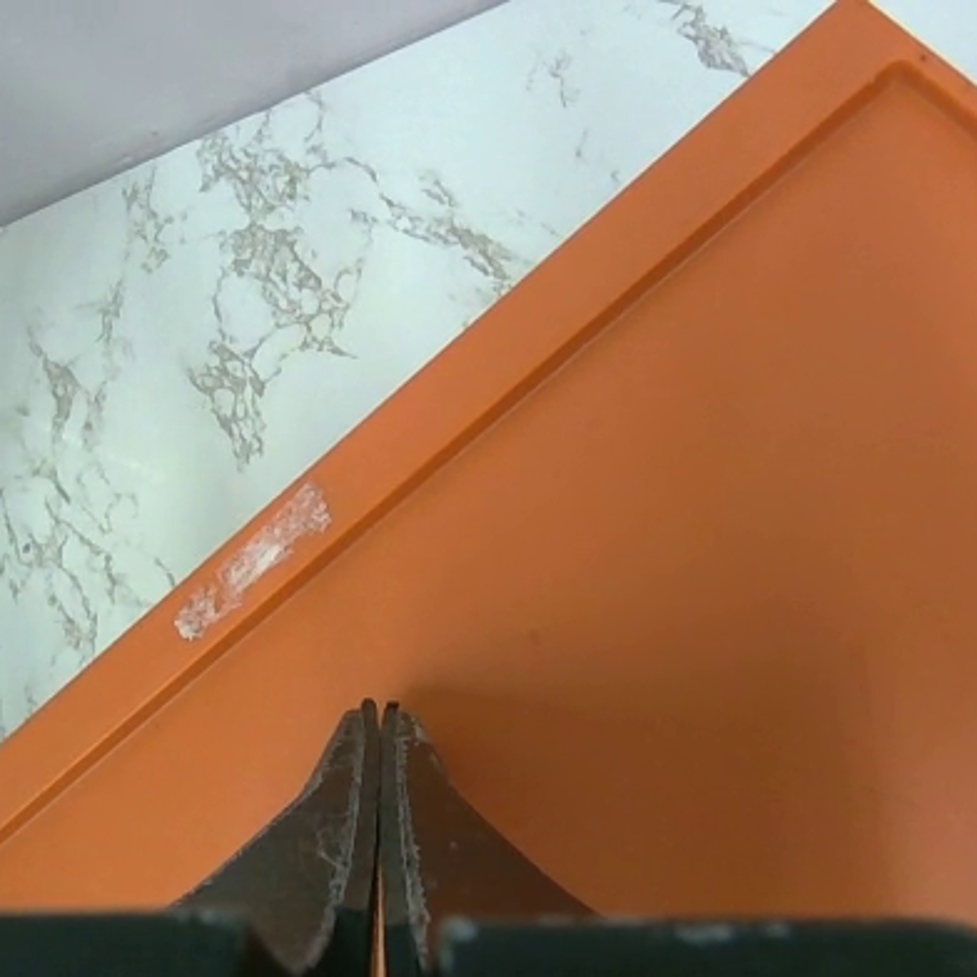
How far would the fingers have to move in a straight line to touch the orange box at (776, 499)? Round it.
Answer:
7 centimeters.
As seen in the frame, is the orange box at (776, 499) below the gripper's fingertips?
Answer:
No.
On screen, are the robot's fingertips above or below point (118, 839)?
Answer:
Above.
